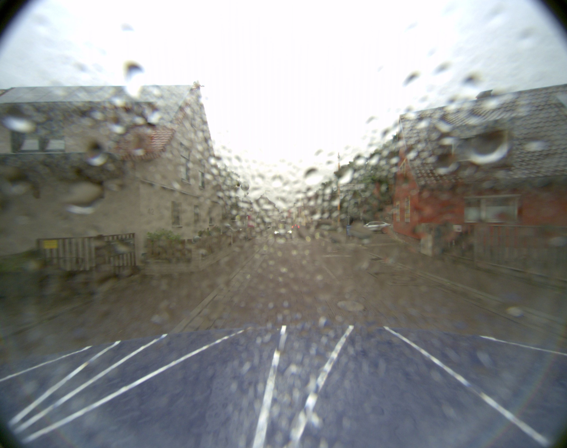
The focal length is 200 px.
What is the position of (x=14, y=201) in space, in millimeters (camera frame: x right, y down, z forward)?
(-7744, -718, 5719)

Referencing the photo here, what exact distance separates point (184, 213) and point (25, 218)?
4.30 metres

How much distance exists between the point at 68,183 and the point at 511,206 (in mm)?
15777

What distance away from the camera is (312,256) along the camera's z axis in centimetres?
1024

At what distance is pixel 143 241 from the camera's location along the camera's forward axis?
6.03m

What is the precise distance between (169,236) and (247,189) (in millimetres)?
6549

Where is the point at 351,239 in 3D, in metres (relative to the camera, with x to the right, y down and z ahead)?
(6.41, 1.30, 18.97)

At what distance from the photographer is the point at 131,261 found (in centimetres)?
572

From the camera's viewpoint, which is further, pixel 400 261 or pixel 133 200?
pixel 400 261

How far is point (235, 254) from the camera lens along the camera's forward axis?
10164mm

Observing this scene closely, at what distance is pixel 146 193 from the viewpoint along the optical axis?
6.23 m

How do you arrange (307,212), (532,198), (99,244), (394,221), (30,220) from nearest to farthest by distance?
(99,244) → (30,220) → (532,198) → (394,221) → (307,212)

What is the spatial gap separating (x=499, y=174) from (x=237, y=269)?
34.9 feet

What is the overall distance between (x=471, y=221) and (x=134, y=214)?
492 inches

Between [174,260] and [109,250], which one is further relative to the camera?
[174,260]

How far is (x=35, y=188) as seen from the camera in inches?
223

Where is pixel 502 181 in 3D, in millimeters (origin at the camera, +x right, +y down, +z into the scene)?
(8053, -1669, 7365)

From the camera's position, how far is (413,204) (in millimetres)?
9724

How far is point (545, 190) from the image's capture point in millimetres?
7216

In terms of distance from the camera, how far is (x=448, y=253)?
7.24 metres

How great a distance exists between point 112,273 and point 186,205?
169 inches

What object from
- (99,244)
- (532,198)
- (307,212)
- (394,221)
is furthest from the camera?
(307,212)

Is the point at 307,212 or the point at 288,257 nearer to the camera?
the point at 288,257
